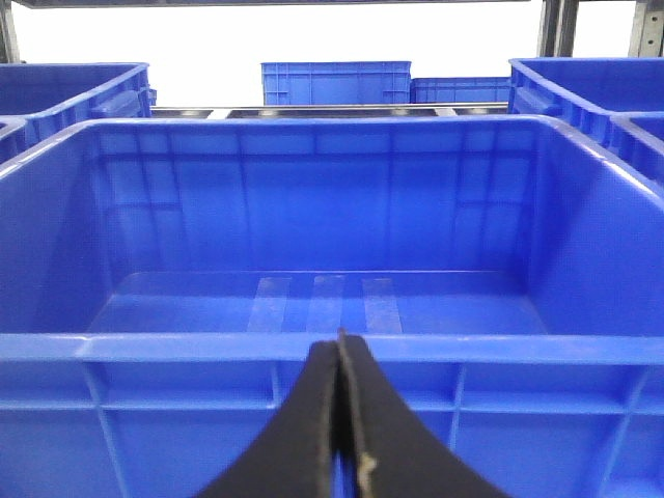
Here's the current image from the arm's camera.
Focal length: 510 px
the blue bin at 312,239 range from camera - 48.9 centimetres
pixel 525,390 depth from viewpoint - 18.9 centimetres
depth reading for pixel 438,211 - 47.2 centimetres
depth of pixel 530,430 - 19.9 centimetres
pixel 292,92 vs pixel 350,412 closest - pixel 350,412
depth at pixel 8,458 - 21.4 centimetres
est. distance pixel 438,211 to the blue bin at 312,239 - 12.2 centimetres
